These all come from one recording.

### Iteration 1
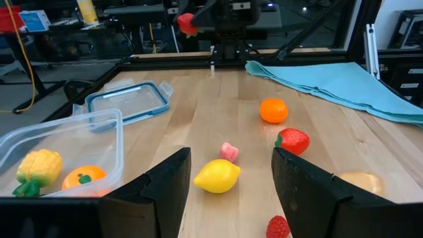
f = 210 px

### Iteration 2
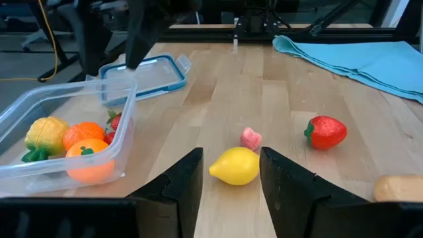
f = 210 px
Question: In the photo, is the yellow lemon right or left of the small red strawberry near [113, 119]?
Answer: Right.

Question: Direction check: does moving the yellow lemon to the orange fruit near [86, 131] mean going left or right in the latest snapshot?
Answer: Left.

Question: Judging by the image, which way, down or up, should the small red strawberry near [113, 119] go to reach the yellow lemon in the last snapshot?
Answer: Down.

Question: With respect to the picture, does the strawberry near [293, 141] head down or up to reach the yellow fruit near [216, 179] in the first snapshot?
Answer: Down.

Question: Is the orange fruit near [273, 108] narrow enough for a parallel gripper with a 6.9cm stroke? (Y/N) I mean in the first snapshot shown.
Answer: Y.

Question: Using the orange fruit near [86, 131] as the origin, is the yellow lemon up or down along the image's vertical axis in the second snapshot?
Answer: Down.

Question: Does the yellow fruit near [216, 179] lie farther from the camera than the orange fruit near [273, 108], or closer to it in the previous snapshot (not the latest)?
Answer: Closer.

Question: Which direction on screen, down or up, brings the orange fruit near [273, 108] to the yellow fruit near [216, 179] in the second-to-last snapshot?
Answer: Down.

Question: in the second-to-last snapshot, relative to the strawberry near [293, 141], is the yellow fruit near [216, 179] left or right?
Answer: Left.

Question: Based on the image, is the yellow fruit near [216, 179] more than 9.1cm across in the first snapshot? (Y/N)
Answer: N.

